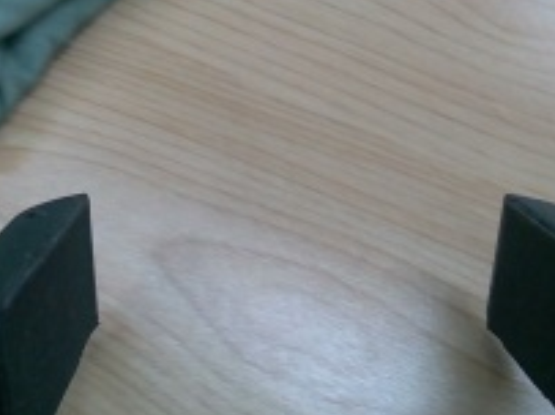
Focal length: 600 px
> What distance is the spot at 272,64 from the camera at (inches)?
5.7 in.
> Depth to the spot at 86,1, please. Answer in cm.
I'd say 14.6 cm.
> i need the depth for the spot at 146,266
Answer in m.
The spot at 146,266 sits about 0.115 m away.
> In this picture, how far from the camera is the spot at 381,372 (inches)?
Its depth is about 4.2 in.
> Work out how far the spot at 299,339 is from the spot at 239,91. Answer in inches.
2.4 in
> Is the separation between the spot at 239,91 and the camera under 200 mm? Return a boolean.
true
